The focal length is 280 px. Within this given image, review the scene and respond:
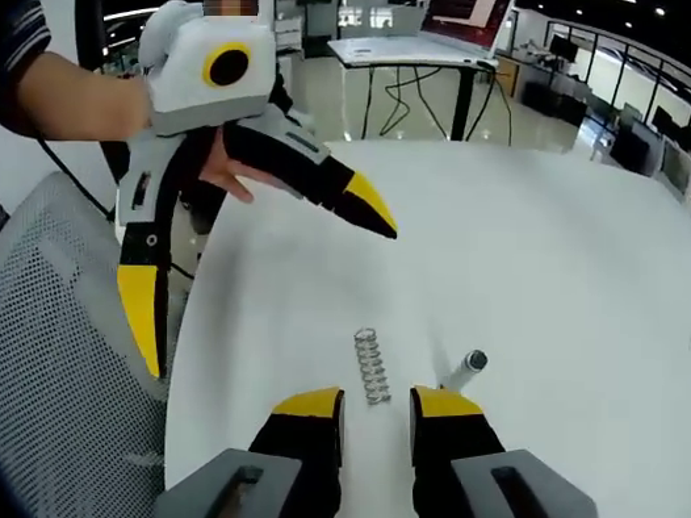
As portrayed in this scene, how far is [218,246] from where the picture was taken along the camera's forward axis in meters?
0.27

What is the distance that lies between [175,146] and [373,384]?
0.618 feet

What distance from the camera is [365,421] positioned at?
0.502 feet

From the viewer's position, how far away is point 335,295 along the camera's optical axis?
0.22 meters

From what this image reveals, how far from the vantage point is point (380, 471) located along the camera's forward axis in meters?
0.13

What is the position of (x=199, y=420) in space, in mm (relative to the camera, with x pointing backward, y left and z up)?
(-152, 106, -111)

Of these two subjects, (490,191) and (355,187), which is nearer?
(355,187)

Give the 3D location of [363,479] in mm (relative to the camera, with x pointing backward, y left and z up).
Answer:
(-127, -8, -130)

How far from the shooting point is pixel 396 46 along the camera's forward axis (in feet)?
1.29

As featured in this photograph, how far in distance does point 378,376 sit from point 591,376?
0.602ft

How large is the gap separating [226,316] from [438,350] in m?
0.17

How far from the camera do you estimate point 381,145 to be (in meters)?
0.41

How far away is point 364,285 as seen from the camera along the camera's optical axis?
0.744 ft

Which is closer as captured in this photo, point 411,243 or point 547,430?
point 547,430

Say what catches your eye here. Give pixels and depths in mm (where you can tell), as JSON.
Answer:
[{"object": "spring", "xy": [369, 364], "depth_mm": 177}, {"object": "pin", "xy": [464, 370], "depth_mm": 124}, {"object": "grey mesh chair", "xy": [55, 354]}]

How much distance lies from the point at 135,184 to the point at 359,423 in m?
0.19

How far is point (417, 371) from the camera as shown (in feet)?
0.57

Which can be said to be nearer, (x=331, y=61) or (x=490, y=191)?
(x=490, y=191)
